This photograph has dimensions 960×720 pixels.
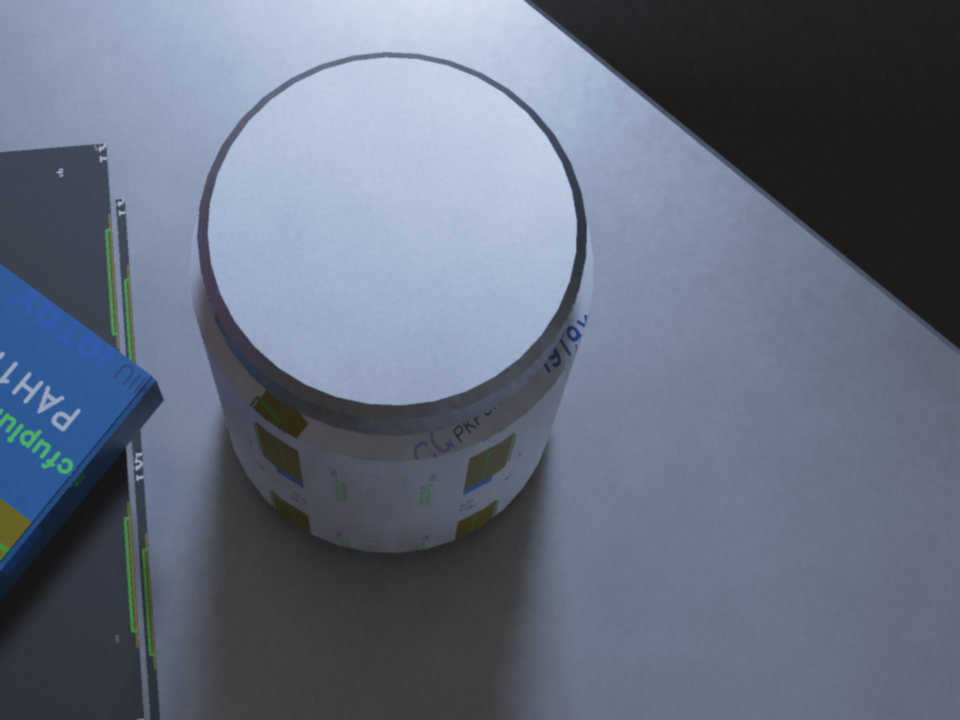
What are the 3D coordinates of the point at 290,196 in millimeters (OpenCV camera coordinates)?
(-32, -28, 350)

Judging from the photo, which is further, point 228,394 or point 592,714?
point 592,714

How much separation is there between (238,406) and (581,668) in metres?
0.111

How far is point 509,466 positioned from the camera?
40.0 cm

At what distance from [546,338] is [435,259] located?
0.076ft

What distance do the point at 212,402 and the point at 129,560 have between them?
55 mm

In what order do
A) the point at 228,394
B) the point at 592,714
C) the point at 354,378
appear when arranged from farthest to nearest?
the point at 592,714, the point at 228,394, the point at 354,378

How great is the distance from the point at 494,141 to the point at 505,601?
0.127 meters

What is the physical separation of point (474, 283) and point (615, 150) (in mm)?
136

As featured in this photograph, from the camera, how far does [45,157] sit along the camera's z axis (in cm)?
43.1

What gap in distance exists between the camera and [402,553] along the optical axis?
0.446 m

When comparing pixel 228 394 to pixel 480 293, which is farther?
pixel 228 394

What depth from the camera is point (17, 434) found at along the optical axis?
39.8cm

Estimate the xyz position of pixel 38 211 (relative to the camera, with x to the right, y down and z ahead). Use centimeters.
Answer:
(-9.2, -3.1, 42.8)

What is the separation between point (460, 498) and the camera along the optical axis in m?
0.400

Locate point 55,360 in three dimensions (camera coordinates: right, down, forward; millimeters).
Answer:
(-83, 0, 402)

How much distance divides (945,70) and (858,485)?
1.604ft

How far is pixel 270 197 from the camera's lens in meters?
0.350

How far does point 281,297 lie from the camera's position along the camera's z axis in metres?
0.345

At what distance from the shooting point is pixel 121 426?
0.402m

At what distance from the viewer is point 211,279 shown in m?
0.346

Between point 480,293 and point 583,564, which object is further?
point 583,564

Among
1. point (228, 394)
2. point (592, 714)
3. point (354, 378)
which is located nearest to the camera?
point (354, 378)
